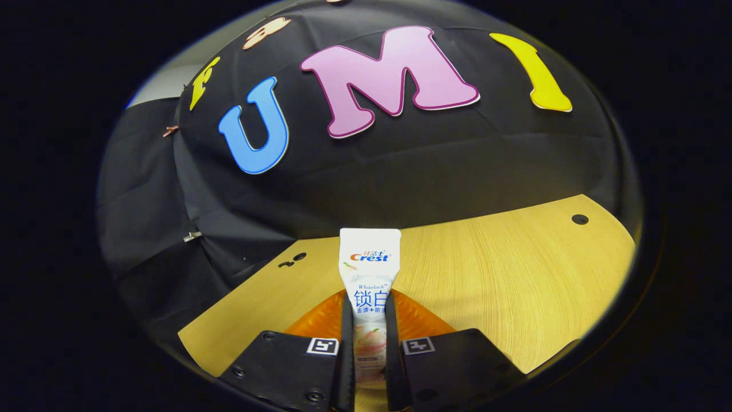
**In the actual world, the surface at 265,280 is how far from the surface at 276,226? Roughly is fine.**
Just about 247 mm.

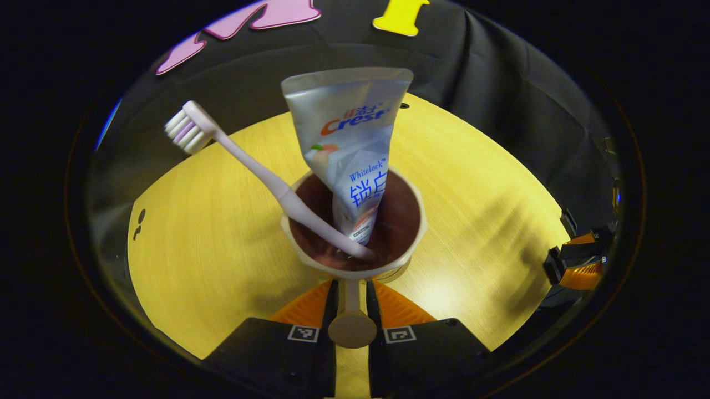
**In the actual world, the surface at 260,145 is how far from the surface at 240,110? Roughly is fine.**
Just about 145 mm.

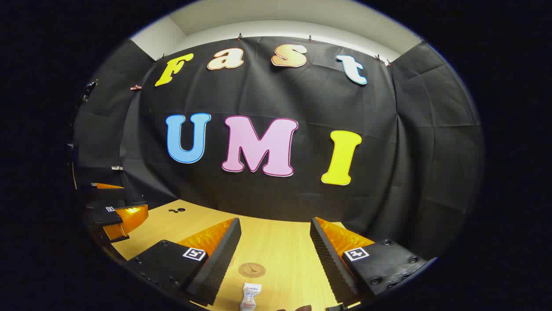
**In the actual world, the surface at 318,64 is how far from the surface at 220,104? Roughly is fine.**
Just about 588 mm.

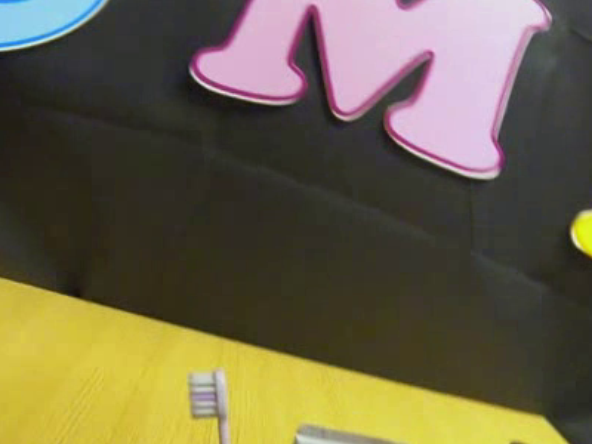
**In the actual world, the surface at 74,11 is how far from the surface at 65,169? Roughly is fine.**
Just about 210 mm.

